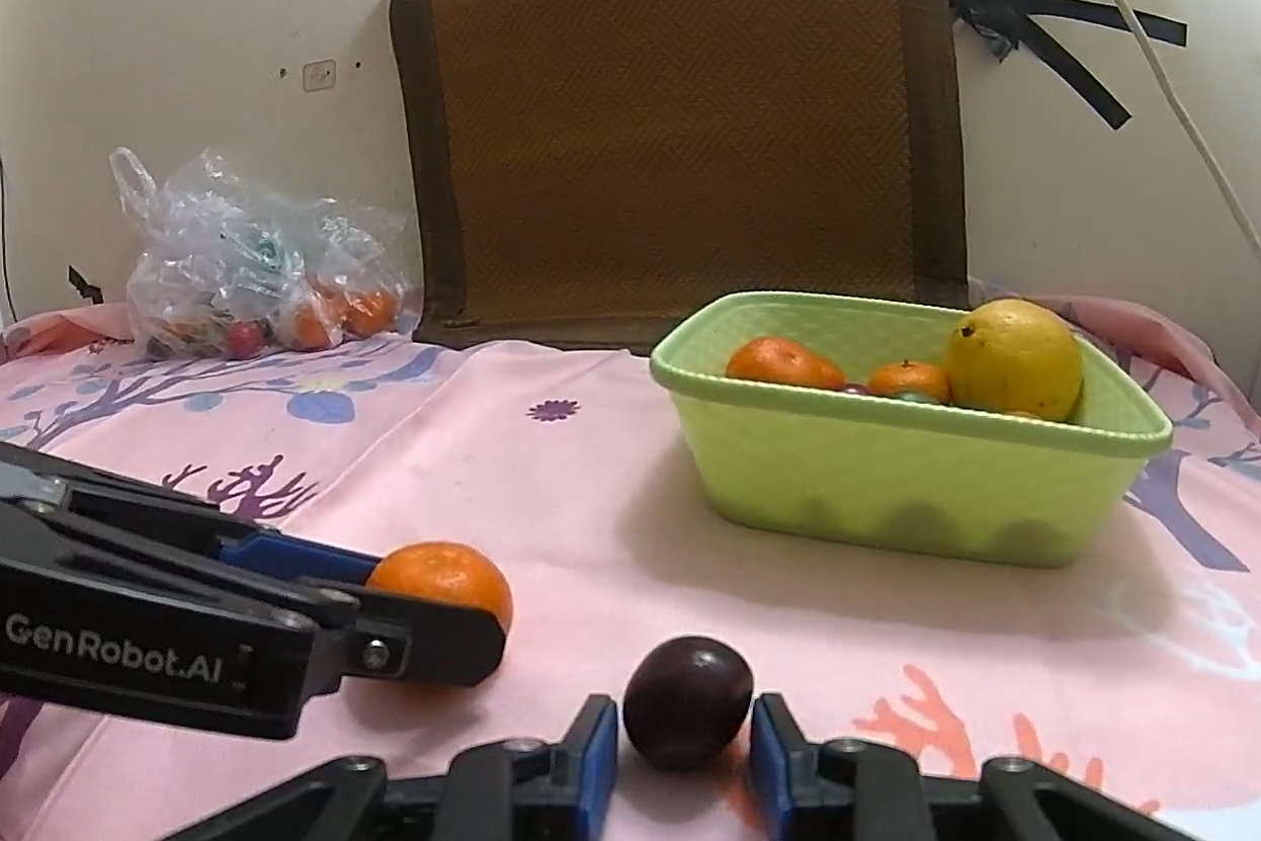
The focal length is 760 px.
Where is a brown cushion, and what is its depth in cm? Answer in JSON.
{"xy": [677, 119], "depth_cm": 43.0}
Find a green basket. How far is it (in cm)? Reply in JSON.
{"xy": [910, 484], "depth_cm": 21.0}
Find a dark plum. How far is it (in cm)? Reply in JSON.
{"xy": [687, 703], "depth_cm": 13.1}
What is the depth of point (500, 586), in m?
0.179
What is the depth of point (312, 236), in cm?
48.9
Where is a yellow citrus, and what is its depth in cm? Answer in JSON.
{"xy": [1016, 359], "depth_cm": 27.0}
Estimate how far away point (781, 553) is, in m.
0.230
